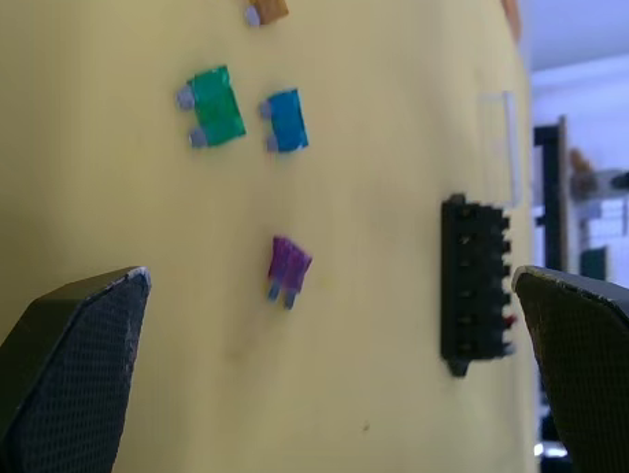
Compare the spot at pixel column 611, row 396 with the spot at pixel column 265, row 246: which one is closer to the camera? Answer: Looks like the spot at pixel column 611, row 396.
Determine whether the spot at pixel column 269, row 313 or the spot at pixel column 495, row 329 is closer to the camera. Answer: That's the spot at pixel column 269, row 313.
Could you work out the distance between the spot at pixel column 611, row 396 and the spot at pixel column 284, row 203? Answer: Looks like 0.116 m.
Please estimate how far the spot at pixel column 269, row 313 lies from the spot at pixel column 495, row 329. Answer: They're about 0.205 m apart.
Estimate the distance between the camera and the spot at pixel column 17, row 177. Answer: Depth: 0.092 m.
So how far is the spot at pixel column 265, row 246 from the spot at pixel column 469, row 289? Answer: Best guess: 0.199 m.
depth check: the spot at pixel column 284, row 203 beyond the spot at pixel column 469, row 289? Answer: No.
